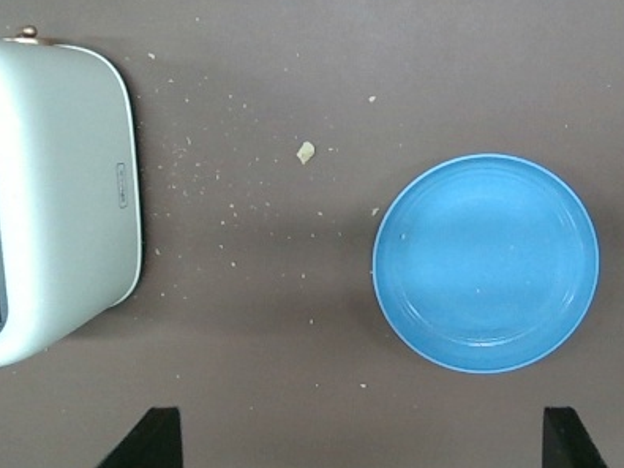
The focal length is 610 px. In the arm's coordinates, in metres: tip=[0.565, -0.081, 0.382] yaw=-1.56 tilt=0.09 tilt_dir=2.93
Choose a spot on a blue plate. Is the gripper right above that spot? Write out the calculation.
Blue plate: at (487, 245)
Going straight down, the gripper lands at: (400, 180)
Error right in the picture: about 0.077 m
Error up in the picture: about -0.060 m
Picture right, in the arm's axes = (cos(yaw), sin(yaw)) = (cos(-1.56), sin(-1.56)) = (0.011, -1.000)
Picture up, in the arm's axes = (-sin(yaw), cos(yaw)) = (1.000, 0.011)
Move = error right * picture right + error up * picture up = 0.077 * (0.011, -1.000) + (-0.060) * (1.000, 0.011) = (-0.059, -0.078) m
Target = tip + move = (0.565, -0.081) + (-0.059, -0.078) = (0.506, -0.159) m
Distance to move = sqrt((-0.059)^2 + (-0.078)^2) = 0.098 m
Lined up (within 0.02 m)? 0.098 >= 0.02, so no
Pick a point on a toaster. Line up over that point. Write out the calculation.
Toaster: at (16, 127)
Going straight down, the gripper lands at: (400, 180)
Error right in the picture: about -0.239 m
Error up in the picture: about 0.066 m
Picture right, in the arm's axes = (cos(yaw), sin(yaw)) = (cos(-1.56), sin(-1.56)) = (0.011, -1.000)
Picture up, in the arm's axes = (-sin(yaw), cos(yaw)) = (1.000, 0.011)
Move = error right * picture right + error up * picture up = -0.239 * (0.011, -1.000) + 0.066 * (1.000, 0.011) = (0.063, 0.240) m
Target = tip + move = (0.565, -0.081) + (0.063, 0.240) = (0.628, 0.159) m
Distance to move = sqrt(0.063^2 + 0.240^2) = 0.248 m
Already lined up (within 0.02 m)? 0.248 >= 0.02, so no
